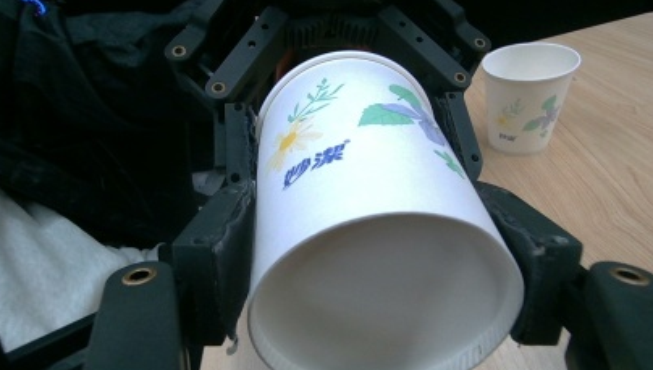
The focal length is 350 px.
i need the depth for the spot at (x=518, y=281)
Approximately 6.5 centimeters.

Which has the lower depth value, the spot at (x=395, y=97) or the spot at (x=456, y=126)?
Closer: the spot at (x=395, y=97)

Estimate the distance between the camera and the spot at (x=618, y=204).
Around 25.8 centimeters.

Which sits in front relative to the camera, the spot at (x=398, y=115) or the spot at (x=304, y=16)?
The spot at (x=398, y=115), I think.

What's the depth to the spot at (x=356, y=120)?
7.7 centimeters or so.

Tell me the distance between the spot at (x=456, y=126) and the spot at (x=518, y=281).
Close to 8.2 centimeters.

